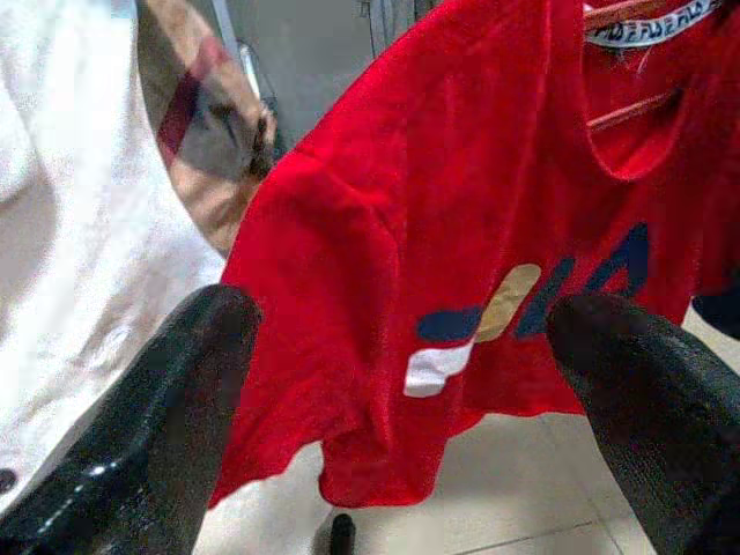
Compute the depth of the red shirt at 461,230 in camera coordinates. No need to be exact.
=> 0.24 meters
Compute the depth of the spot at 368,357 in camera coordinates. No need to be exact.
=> 0.26 meters
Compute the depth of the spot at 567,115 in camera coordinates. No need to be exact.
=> 0.22 meters
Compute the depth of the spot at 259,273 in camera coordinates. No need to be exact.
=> 0.21 meters
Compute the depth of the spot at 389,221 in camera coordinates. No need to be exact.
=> 0.21 meters
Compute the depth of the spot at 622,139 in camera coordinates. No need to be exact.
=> 0.27 meters
